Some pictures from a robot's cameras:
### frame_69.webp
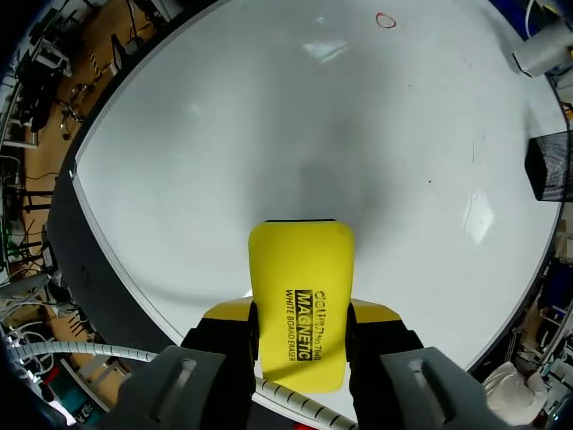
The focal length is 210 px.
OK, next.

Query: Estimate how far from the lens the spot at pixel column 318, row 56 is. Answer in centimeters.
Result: ~14.1 cm
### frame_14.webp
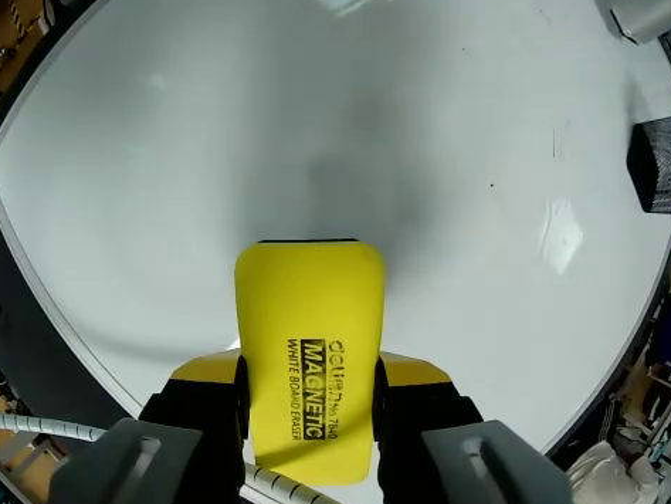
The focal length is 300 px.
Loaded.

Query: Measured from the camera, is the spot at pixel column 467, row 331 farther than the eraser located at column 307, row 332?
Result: yep
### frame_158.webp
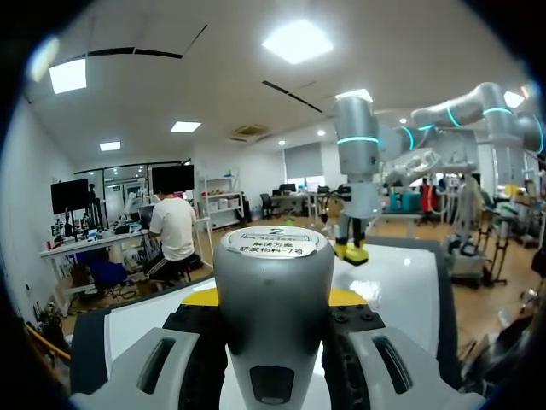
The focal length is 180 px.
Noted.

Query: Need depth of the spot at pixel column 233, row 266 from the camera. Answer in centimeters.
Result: ~6.6 cm
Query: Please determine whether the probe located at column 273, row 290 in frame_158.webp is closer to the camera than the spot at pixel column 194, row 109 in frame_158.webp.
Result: yep
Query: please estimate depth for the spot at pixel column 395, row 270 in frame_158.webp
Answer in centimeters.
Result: ~43.7 cm
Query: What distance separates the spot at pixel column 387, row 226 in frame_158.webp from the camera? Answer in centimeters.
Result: ~348.7 cm
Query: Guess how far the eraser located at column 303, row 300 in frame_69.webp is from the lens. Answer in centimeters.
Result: ~8.8 cm
